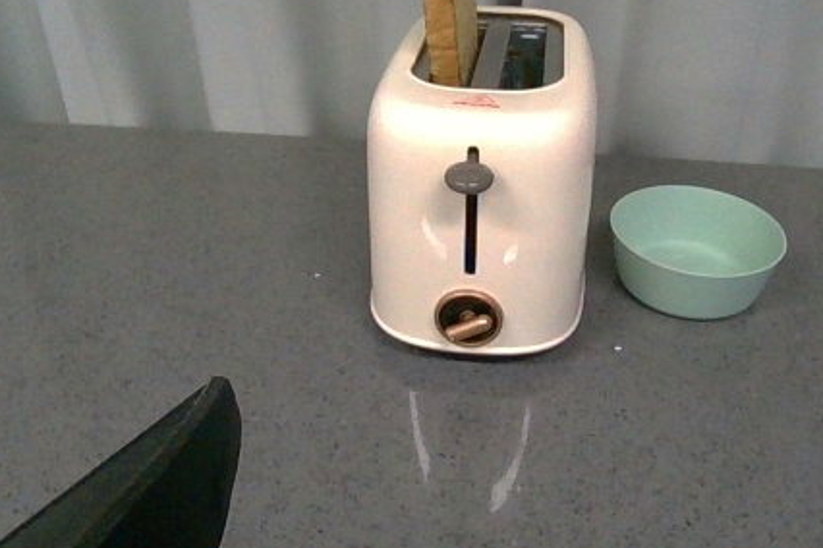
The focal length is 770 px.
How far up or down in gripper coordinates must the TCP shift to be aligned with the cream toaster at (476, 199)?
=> 10.9 centimetres down
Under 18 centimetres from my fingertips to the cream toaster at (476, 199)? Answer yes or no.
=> no
